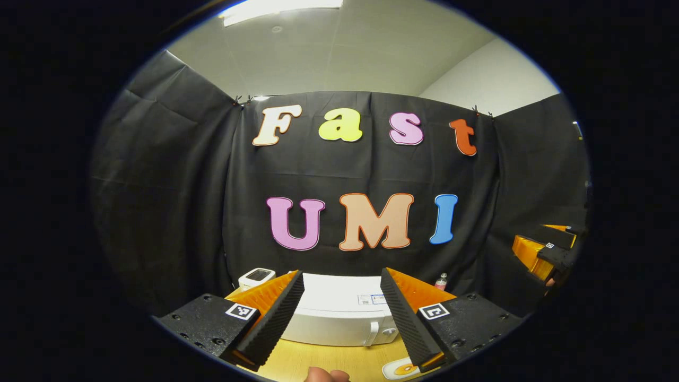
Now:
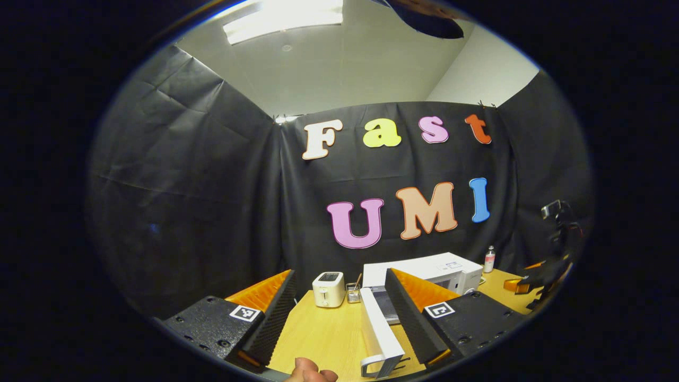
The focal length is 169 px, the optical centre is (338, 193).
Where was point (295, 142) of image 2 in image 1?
[250, 125]
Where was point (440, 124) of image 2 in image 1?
[416, 123]
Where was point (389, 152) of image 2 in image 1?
[345, 148]
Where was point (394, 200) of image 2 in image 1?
[338, 205]
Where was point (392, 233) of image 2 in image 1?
[331, 240]
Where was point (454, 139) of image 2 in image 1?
[428, 144]
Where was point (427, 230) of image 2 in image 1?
[372, 244]
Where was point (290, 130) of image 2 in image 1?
[250, 112]
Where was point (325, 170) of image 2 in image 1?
[271, 159]
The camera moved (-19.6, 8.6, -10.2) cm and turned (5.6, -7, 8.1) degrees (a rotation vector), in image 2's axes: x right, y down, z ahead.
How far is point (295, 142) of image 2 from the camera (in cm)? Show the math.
In image 1: (250, 125)
Lens distortion: too large to triangulate
Estimated depth: about 110.5 cm
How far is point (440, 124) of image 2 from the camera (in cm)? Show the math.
In image 1: (416, 123)
Lens distortion: too large to triangulate
Estimated depth: about 89.0 cm
